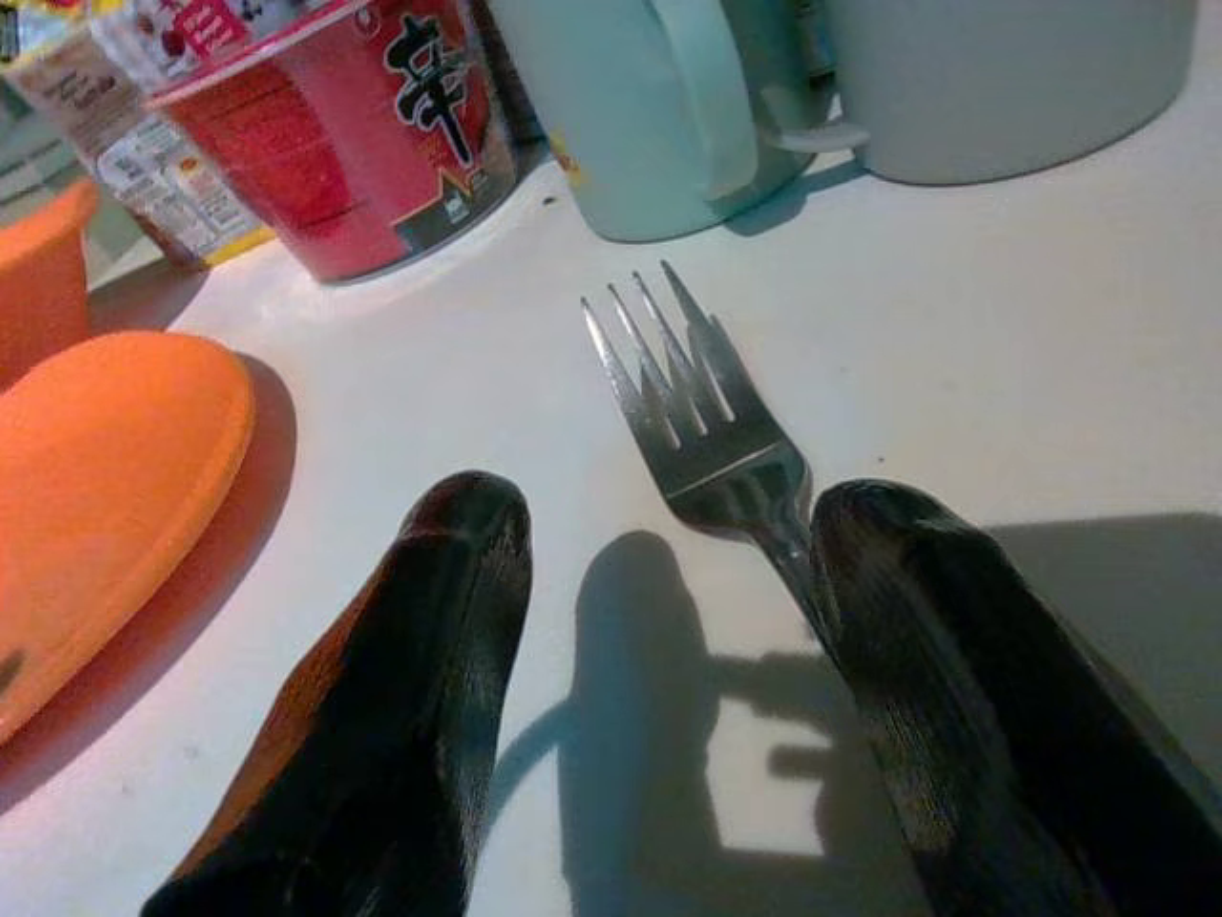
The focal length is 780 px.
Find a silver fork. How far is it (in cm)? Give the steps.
Location: (728, 469)
Endpoints: (663, 498), (778, 426)
Span in the image = sqrt((778 - 663)^2 + (498 - 426)^2) = 136 px
Actual span ≈ 2.5 cm
Depth = focal length * actual span / span in the image = 780 * 2.5 / 136 = 14.3 cm
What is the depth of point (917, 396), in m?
0.140
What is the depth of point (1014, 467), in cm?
12.2
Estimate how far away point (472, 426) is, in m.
0.192
